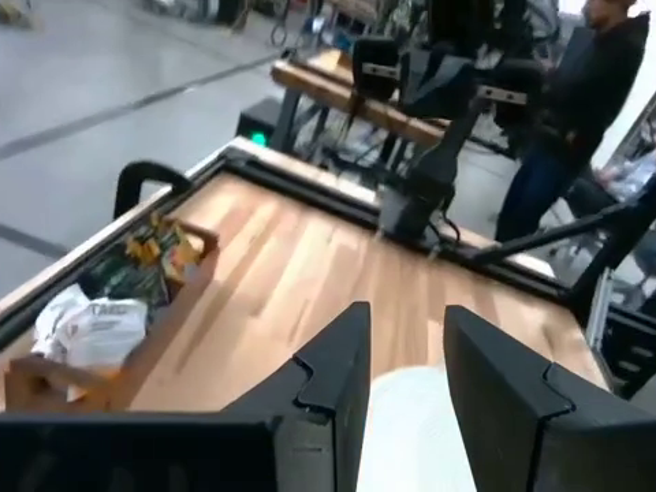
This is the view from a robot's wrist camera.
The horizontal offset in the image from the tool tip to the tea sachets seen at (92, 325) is 23 cm left.
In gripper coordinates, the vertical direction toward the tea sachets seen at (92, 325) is down.
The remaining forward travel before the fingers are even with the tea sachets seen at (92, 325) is 20 cm.
